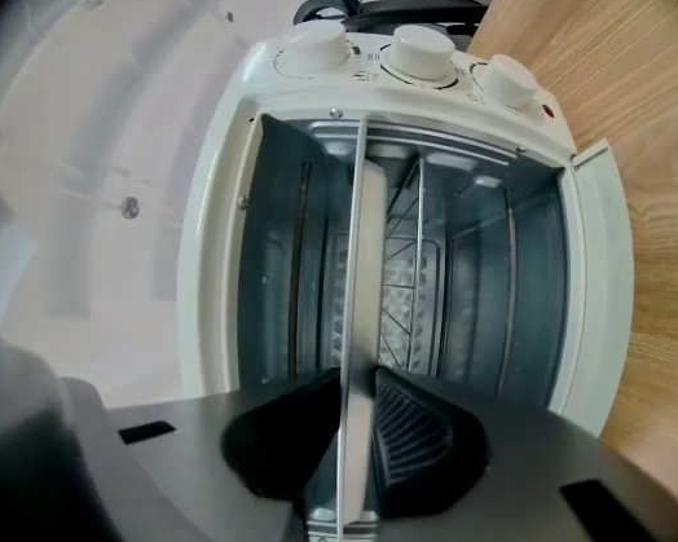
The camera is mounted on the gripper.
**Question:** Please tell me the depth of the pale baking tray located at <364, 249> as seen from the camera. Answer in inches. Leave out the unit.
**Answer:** 4.1

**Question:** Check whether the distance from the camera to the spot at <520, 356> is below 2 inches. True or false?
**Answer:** False.

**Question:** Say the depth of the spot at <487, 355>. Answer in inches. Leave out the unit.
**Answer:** 7.1

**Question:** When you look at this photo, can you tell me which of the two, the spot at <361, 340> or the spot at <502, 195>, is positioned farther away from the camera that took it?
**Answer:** spot at <502, 195>

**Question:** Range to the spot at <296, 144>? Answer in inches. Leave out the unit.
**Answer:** 4.5

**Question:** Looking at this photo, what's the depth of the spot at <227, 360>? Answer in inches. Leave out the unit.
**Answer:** 3.4

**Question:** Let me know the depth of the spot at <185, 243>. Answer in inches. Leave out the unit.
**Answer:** 3.2

